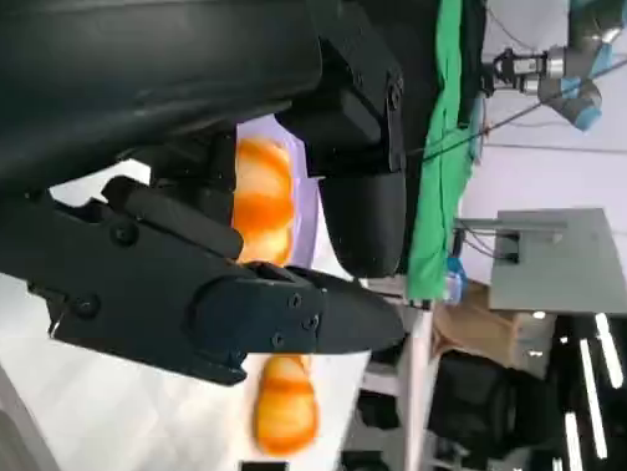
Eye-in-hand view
what's the real distance the spot at pixel [613, 314] to the spot at pixel [470, 60]
Answer:
approx 0.72 metres
depth from camera for the spot at pixel [618, 21]
Answer:
About 1.03 metres.
Camera distance of the spot at pixel [470, 60]?
Answer:
Estimated at 1.15 metres.
From the camera, how far is the spot at pixel [574, 428]?
Answer:
Its depth is about 4.98 metres.
